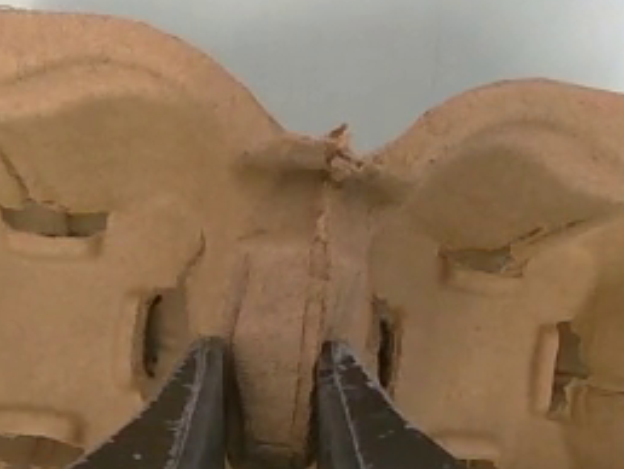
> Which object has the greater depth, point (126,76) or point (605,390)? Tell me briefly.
Point (605,390) is the farther one.
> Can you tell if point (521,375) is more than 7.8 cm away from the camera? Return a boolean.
true
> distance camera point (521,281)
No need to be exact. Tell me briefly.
About 19 cm.
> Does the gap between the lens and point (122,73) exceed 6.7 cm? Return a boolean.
true
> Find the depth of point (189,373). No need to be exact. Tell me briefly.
Maybe 12 cm.
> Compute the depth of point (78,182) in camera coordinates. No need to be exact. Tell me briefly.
Its depth is about 17 cm.
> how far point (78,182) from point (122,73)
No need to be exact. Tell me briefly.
About 3 cm apart.
